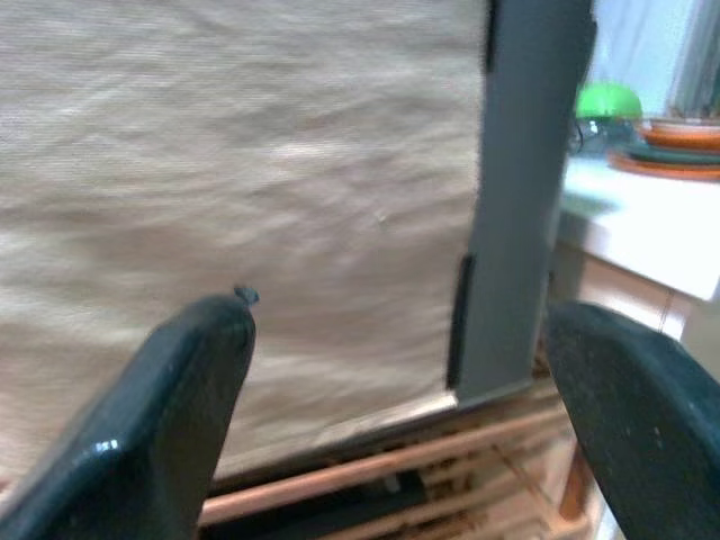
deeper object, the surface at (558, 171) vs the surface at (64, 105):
the surface at (558, 171)
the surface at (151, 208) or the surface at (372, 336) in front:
the surface at (151, 208)
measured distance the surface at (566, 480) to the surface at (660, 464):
23 inches
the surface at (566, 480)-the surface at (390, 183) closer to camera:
the surface at (390, 183)
